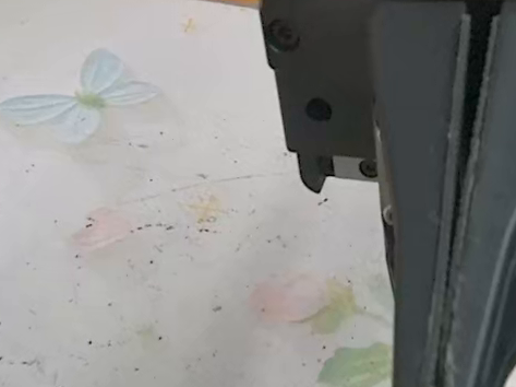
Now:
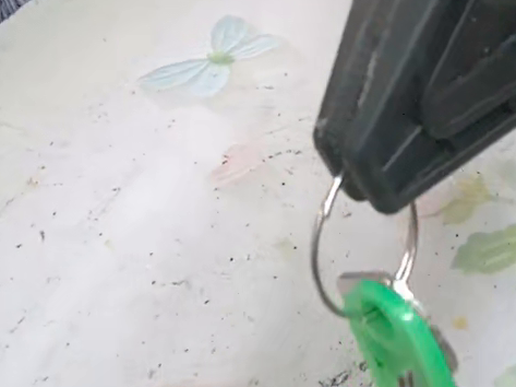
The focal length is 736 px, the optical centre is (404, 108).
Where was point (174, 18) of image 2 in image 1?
[38, 38]
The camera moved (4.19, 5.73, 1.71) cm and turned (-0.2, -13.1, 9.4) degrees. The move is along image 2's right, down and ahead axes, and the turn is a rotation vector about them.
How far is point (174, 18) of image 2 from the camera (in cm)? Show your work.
In image 1: (38, 38)
Lens distortion: small, but non-square pixels can throw off triangulation
Depth ≈ 66.7 cm
